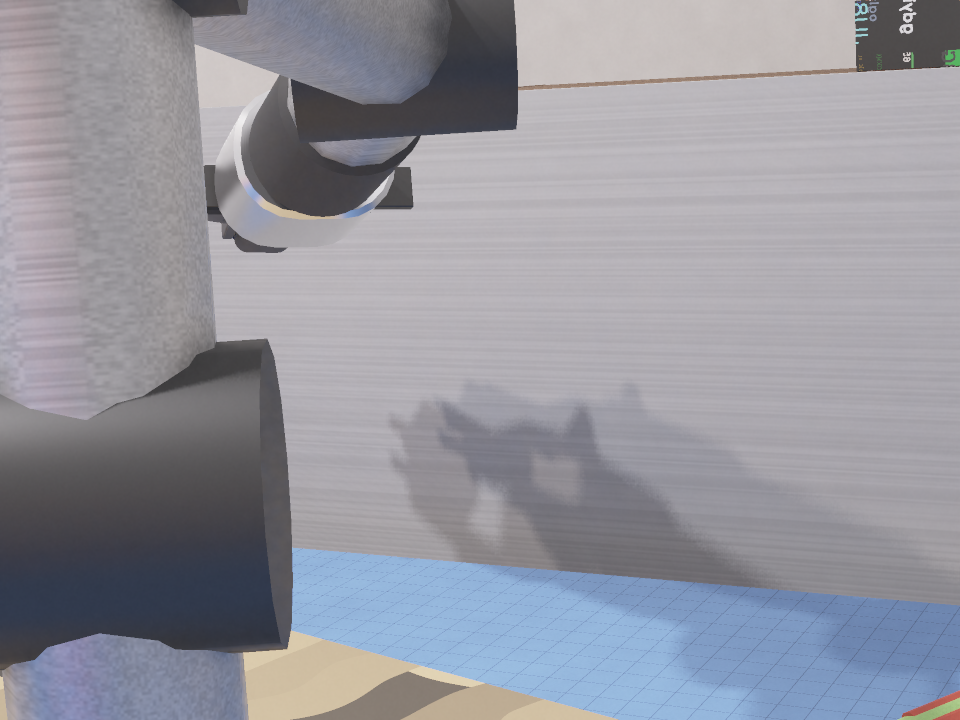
Please tell me the depth of the spot at (374, 145) as seen from the camera.
A. 133 centimetres
B. 63 centimetres
-> B. 63 centimetres
I'd like the distance from the camera to the spot at (257, 717).
A. 30 centimetres
B. 45 centimetres
C. 106 centimetres
D. 69 centimetres
-> D. 69 centimetres
Which one is deeper in the image, the spot at (905, 476) or the spot at (385, 12)?
A. the spot at (385, 12)
B. the spot at (905, 476)
-> B. the spot at (905, 476)
distance camera the spot at (110, 601)
A. 63 centimetres
B. 35 centimetres
C. 113 centimetres
D. 20 centimetres
-> B. 35 centimetres
Find the depth of the spot at (21, 374).
A. 8 centimetres
B. 36 centimetres
C. 17 centimetres
-> B. 36 centimetres
i need the depth for the spot at (403, 444)
A. 317 centimetres
B. 97 centimetres
C. 175 centimetres
D. 53 centimetres
-> B. 97 centimetres
